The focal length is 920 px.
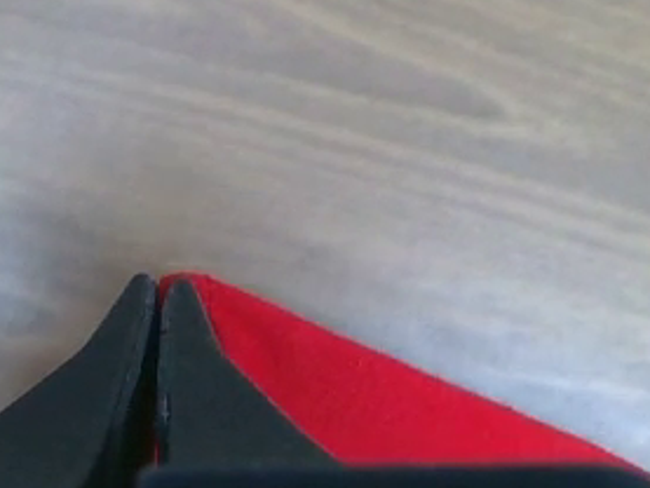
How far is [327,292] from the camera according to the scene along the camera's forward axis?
0.213 meters

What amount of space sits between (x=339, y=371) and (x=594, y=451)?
0.066m

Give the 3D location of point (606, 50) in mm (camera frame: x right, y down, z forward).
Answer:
(67, -47, 230)

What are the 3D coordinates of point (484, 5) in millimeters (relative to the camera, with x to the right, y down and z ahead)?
(38, -57, 223)

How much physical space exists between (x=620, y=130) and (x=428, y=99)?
0.160 ft

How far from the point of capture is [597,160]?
23.0 centimetres

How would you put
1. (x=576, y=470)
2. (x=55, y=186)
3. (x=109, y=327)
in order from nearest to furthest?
(x=576, y=470) → (x=109, y=327) → (x=55, y=186)

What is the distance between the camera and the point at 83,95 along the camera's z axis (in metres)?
0.199

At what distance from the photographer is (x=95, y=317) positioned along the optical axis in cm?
20.0

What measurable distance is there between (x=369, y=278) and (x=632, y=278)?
0.065m

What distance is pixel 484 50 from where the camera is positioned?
223 mm

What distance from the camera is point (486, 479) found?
3.4cm

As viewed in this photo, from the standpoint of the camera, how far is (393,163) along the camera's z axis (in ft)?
0.713

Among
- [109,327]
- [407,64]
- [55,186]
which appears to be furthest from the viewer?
[407,64]

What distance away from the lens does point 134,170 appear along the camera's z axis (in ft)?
0.664

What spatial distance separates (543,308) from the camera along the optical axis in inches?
8.92

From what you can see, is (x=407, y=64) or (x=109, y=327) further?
(x=407, y=64)

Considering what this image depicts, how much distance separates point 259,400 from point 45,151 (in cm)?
12.2

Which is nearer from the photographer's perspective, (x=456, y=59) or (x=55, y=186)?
(x=55, y=186)

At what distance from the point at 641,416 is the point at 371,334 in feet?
0.227

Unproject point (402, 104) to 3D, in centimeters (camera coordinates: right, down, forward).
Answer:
(1.8, -3.3, 21.8)

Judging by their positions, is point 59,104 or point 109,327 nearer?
point 109,327
